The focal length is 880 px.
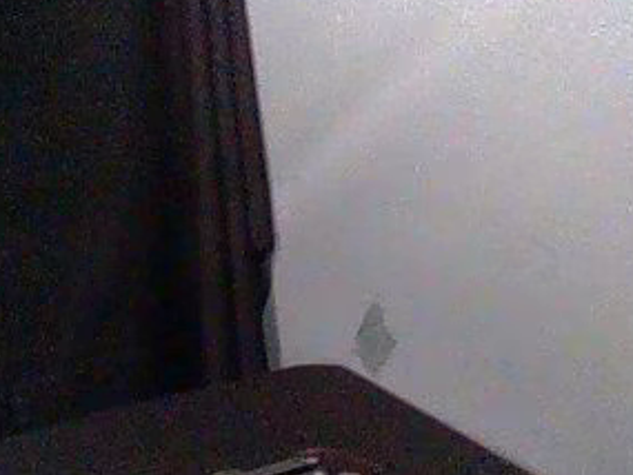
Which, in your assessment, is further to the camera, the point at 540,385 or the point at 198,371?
the point at 198,371

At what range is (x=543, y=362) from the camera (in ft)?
2.102

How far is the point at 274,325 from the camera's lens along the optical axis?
103.0 centimetres

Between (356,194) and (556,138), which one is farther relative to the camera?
(356,194)

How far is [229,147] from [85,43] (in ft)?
0.593

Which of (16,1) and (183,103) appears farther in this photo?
(183,103)

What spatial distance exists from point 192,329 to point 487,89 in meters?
0.506

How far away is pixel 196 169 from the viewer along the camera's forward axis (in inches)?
37.91

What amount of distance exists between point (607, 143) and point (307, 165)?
1.286 ft

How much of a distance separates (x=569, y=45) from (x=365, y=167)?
269 millimetres

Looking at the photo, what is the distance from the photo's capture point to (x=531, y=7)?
60.0 centimetres

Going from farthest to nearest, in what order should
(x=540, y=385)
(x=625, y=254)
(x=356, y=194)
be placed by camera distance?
(x=356, y=194) > (x=540, y=385) > (x=625, y=254)

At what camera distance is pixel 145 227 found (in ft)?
3.264

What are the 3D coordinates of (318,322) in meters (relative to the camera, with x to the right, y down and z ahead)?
(0.003, 0.093, 0.937)

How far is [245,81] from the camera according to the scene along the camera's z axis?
95.8 cm

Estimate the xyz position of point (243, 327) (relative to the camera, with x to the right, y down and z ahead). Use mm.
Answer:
(-84, 104, 1004)

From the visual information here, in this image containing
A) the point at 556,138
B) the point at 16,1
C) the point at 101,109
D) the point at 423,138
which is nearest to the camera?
the point at 556,138

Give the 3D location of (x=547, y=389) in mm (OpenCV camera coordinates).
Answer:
(172, 114, 640)

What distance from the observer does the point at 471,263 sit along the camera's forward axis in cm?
69.4

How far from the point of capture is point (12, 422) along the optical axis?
0.955 metres

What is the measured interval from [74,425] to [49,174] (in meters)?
0.278

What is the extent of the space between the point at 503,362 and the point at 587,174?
17.6 cm

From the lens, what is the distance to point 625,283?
563 millimetres
